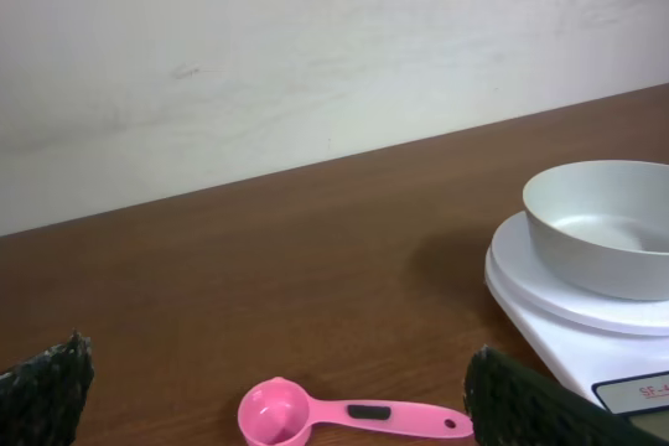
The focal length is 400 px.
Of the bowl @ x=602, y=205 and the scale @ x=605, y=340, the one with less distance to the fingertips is the scale.
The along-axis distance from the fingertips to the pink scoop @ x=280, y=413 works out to 0.111 m.
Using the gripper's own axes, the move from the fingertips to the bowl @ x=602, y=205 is 0.247 m right, 0.051 m down and 0.214 m forward.
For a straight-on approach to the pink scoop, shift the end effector 0.003 m left and 0.156 m down.
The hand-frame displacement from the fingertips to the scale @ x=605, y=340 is 0.196 m right, 0.099 m down and 0.117 m forward.
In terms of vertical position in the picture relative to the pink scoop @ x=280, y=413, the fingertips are further up.
